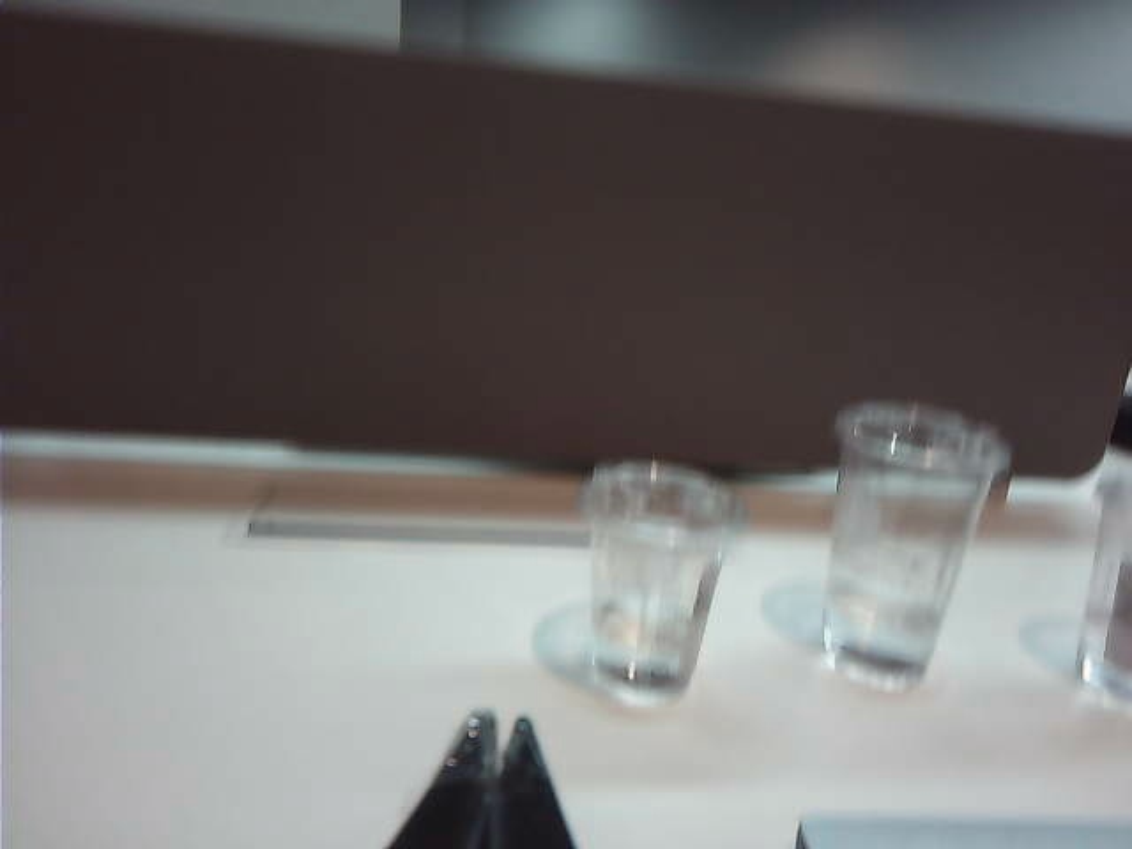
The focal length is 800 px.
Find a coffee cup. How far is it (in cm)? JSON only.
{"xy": [653, 575], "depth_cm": 43.6}
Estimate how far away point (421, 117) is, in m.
0.666
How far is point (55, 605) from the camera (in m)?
0.504
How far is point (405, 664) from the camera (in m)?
0.479
